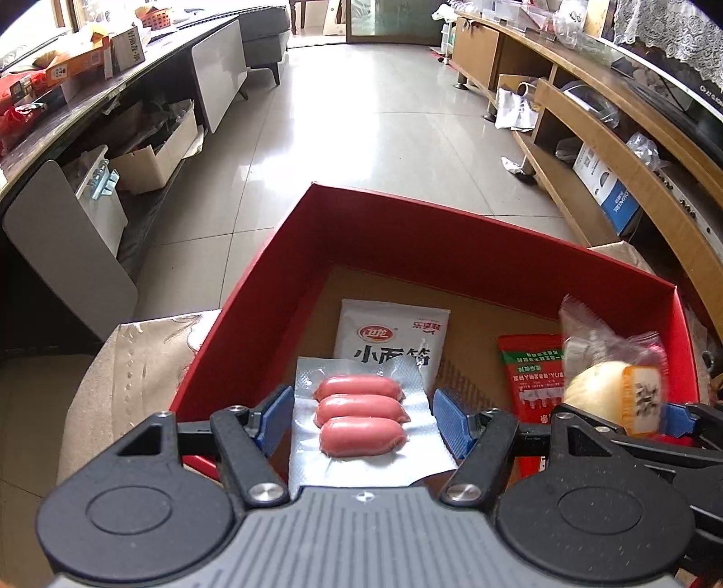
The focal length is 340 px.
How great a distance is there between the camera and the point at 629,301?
18.8 centimetres

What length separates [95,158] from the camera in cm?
36.7

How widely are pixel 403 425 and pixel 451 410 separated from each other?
29mm

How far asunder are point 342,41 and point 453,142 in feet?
5.417

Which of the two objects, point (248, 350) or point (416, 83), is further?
point (416, 83)

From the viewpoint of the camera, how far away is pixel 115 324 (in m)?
0.367

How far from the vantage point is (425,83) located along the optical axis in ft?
4.040

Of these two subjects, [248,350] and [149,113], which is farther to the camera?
[149,113]

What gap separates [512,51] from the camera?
0.762 m

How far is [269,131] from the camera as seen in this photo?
928 millimetres

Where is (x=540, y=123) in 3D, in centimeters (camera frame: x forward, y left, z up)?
(63.9, -42.1, 45.6)

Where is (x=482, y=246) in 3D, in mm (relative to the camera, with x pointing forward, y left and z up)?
(204, -75, 42)

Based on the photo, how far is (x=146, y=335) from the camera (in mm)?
220

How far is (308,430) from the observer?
0.443 ft

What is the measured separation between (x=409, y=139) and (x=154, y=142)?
27.32 inches

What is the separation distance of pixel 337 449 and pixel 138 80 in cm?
63.0

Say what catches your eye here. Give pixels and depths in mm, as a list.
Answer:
- white snack packet (390,337): 201 mm
- red box (452,217): 197 mm

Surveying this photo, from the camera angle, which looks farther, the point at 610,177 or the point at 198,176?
the point at 198,176
